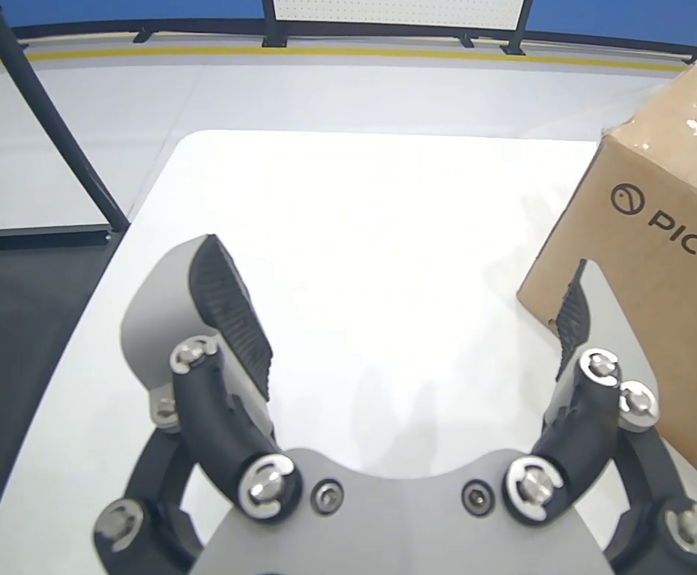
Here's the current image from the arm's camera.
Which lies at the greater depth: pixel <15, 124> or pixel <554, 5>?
Pixel <554, 5>
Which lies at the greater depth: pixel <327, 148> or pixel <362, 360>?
Pixel <327, 148>
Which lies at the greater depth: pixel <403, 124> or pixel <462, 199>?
Pixel <403, 124>
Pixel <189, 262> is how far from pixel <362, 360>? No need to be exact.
0.20 m
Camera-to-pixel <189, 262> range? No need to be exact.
0.10 m
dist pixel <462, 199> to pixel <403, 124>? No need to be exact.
1.36 m
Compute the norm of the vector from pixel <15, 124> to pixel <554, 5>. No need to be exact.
2.94 m
